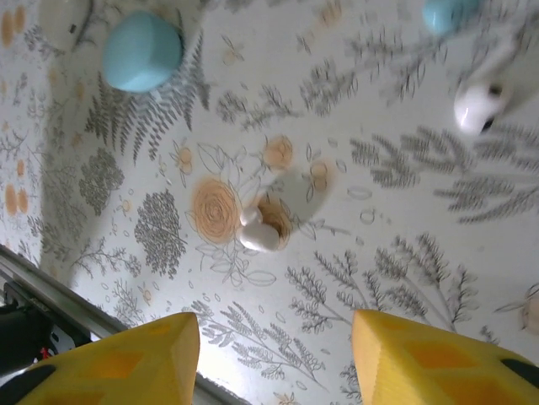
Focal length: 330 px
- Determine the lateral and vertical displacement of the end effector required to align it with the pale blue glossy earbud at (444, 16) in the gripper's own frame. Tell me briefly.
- 62 mm to the right and 83 mm up, roughly.
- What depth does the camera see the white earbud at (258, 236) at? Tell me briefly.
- 176 mm.
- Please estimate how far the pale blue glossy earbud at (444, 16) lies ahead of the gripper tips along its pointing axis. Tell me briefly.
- 67 mm ahead.
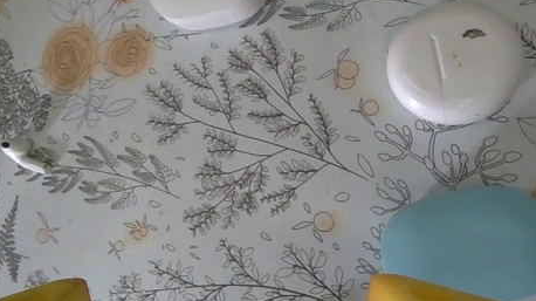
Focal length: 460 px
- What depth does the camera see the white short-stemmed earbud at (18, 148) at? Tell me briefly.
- 262 mm.
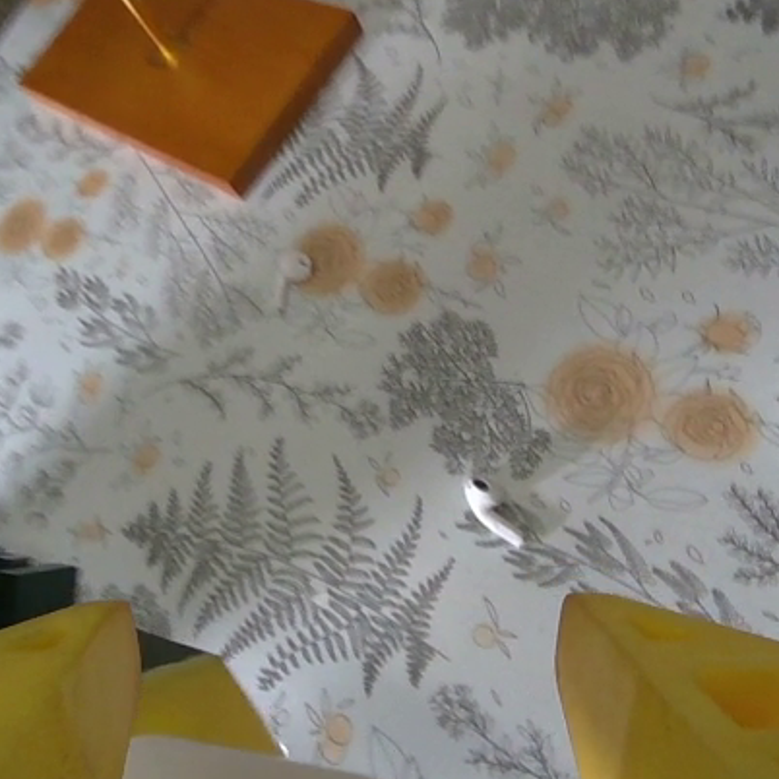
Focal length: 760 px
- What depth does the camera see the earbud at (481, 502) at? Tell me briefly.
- 293 mm.
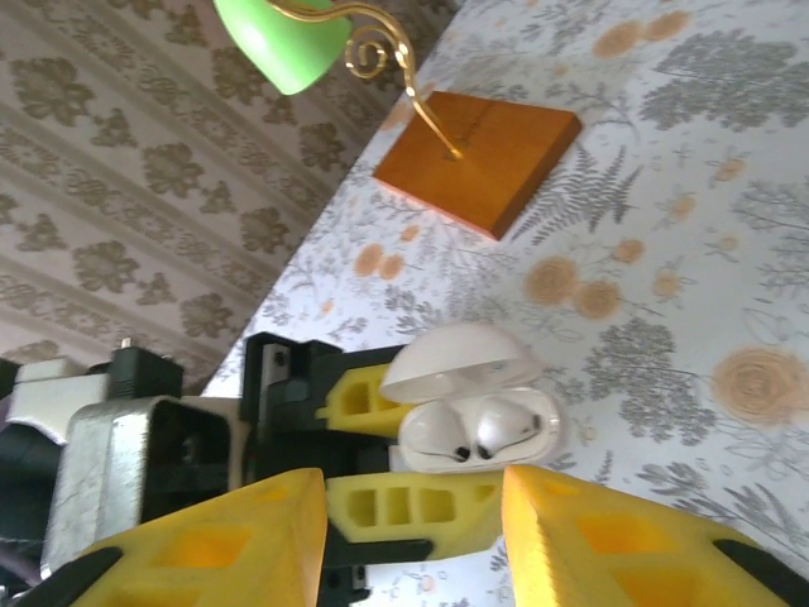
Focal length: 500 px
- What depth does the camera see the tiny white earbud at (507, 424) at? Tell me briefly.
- 129 mm.
